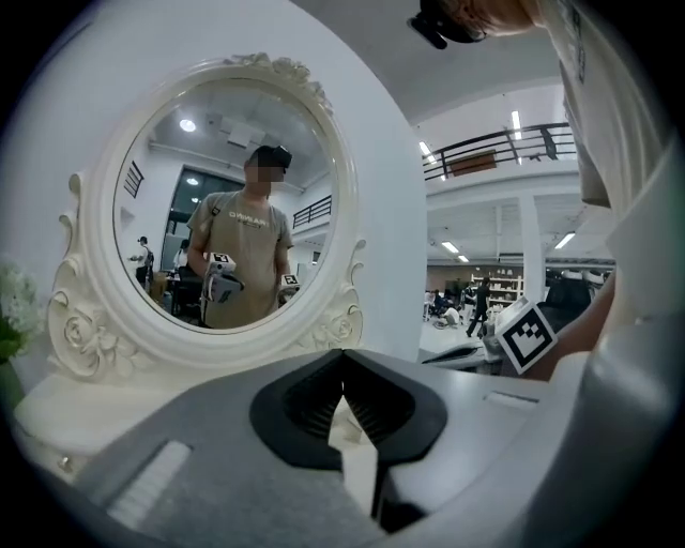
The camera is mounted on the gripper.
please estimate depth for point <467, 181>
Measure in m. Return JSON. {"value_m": 2.140}
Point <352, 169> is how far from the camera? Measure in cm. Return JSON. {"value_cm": 39.3}
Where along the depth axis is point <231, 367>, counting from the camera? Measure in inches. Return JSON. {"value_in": 8.7}
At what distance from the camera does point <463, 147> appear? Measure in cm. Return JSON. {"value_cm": 232.8}
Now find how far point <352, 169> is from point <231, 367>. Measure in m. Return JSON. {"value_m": 0.520}
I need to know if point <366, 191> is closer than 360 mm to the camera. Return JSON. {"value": false}
